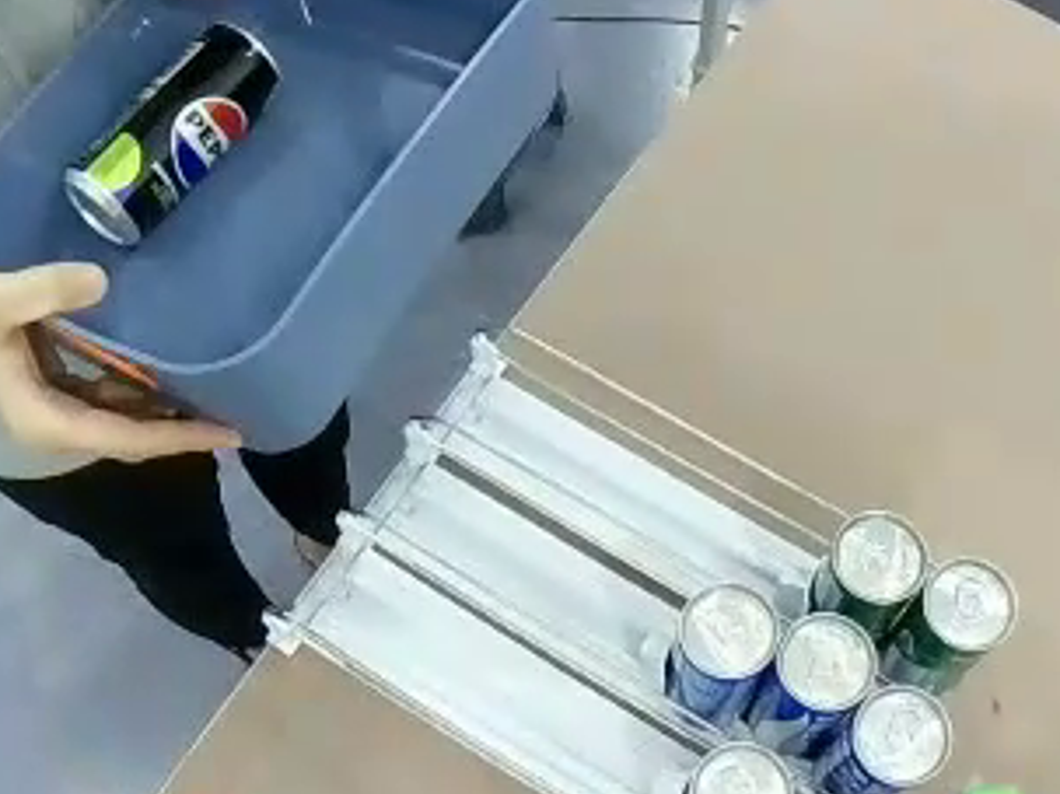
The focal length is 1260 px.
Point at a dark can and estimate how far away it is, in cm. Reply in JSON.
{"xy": [204, 103], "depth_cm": 58.6}
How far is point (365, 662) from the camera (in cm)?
75.8
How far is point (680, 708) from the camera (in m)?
0.72
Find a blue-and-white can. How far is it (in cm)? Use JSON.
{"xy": [725, 638], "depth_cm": 63.3}
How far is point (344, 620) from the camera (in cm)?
76.9
